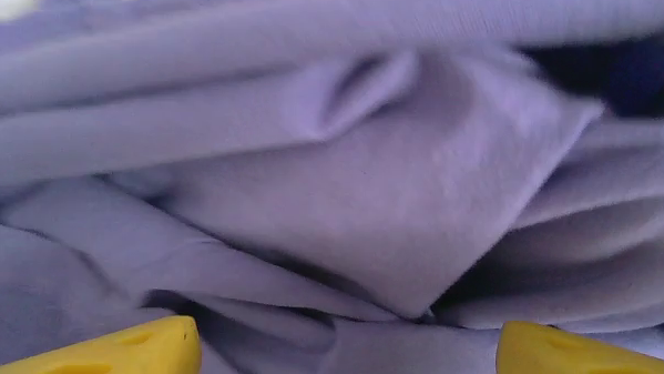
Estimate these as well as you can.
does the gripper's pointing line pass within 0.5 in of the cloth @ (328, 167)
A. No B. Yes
A

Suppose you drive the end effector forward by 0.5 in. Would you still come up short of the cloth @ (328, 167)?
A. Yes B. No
A

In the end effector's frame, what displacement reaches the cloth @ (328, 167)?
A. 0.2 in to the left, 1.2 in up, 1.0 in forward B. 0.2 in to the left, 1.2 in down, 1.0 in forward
A

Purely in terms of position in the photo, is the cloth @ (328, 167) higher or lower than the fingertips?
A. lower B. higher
B

